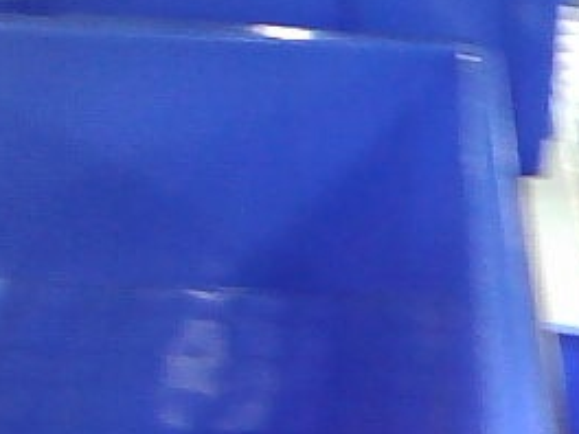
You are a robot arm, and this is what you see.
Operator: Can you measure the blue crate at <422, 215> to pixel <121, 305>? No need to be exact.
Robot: 19 cm
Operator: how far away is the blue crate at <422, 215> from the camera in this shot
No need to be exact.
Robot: 63 cm
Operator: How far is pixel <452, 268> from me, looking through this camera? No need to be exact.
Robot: 64 cm
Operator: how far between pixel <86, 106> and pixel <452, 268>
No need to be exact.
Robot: 23 cm
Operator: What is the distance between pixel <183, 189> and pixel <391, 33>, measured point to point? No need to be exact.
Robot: 15 cm
